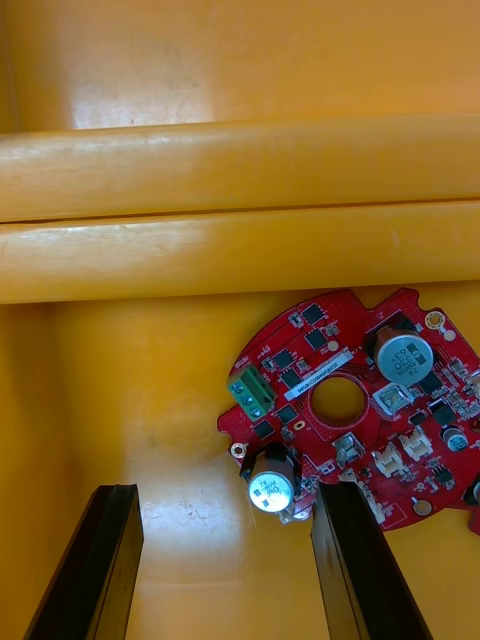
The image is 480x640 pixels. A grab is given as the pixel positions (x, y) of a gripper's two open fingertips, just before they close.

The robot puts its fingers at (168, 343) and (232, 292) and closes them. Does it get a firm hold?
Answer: No

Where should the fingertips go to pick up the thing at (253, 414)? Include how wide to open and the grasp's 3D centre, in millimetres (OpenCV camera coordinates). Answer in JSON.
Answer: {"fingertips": [[221, 409], [288, 362]], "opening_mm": 31, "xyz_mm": [8, 27, 142]}

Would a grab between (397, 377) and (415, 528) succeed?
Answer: No

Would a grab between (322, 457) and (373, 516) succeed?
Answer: No

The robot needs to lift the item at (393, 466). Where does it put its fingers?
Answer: [[375, 420], [430, 481]]

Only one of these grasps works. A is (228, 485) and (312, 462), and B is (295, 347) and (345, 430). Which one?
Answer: A

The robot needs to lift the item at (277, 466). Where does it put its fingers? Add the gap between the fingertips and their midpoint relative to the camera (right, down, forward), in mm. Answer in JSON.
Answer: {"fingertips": [[212, 461], [328, 487]], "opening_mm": 44, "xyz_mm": [14, 61, 146]}

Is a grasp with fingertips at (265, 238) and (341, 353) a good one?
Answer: No

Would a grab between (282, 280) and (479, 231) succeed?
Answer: No

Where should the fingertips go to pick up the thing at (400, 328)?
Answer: [[346, 378], [450, 312]]

